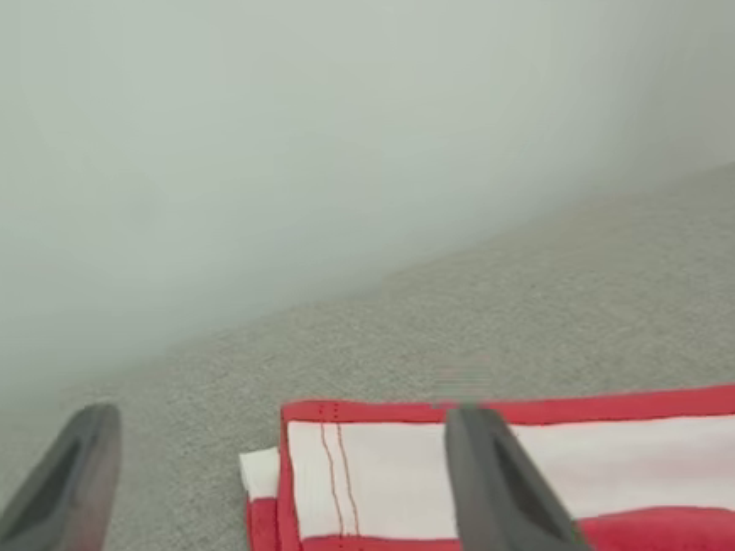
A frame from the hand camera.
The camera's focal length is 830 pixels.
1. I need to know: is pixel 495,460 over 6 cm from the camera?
yes
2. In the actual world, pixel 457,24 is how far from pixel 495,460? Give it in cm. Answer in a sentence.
The real-world distance between pixel 457,24 and pixel 495,460 is approximately 41.6 cm.
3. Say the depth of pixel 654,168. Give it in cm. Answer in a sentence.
Pixel 654,168 appears at a camera distance of 65.9 cm.
